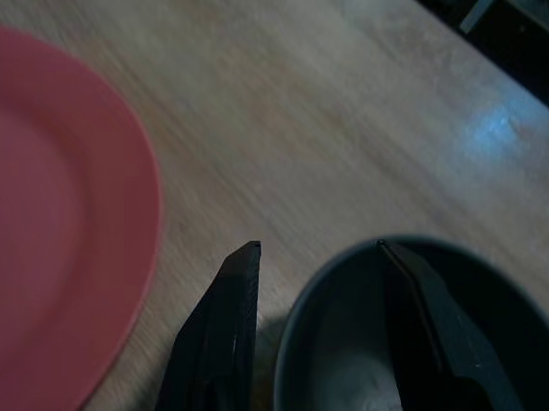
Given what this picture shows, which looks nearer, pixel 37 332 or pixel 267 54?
pixel 37 332

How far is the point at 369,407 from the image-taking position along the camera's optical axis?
5.83 inches

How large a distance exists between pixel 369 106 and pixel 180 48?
4.46 inches

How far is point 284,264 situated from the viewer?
177 mm

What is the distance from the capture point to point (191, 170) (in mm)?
190

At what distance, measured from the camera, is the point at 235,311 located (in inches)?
2.93

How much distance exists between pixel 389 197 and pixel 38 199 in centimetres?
16.4

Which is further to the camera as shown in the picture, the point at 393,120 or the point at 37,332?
the point at 393,120

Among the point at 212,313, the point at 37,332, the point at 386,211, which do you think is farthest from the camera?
the point at 386,211

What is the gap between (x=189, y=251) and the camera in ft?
0.564

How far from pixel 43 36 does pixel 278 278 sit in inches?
6.82

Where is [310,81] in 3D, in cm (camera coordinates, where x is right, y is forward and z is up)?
(2.1, 23.1, 7.3)

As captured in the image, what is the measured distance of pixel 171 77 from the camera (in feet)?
0.691

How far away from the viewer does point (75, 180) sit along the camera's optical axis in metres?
0.169

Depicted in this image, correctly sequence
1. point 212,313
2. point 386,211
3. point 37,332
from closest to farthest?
point 212,313 < point 37,332 < point 386,211

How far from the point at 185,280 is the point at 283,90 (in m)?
0.121

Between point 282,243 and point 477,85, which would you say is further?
point 477,85

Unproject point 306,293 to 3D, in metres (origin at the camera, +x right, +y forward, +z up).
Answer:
(0.010, 0.129, -0.029)

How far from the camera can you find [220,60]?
0.223 m

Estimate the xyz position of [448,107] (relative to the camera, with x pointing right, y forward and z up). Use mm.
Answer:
(108, 244, 61)

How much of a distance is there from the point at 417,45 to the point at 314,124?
0.109 meters

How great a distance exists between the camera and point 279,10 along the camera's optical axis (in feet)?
0.827

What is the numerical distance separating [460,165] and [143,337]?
18.8 centimetres
